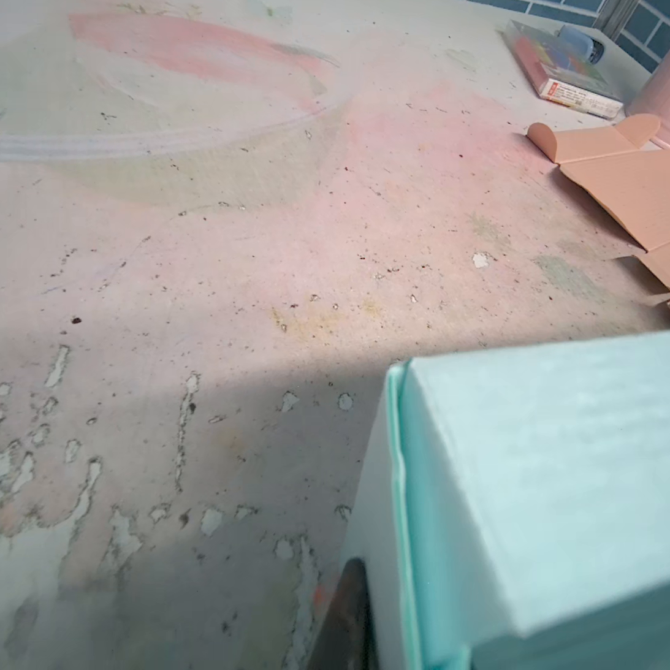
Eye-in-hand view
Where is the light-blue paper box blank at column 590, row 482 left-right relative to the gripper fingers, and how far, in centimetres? Right 3.0cm
